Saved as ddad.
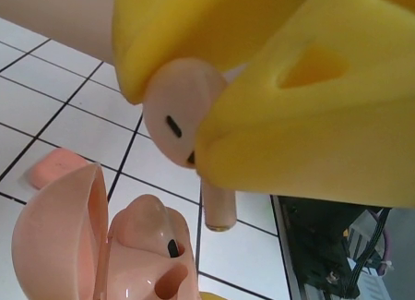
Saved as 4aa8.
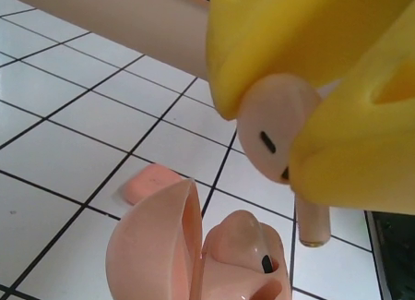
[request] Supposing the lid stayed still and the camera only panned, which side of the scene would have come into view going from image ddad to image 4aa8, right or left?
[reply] left
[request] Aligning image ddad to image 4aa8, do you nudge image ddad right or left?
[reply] right
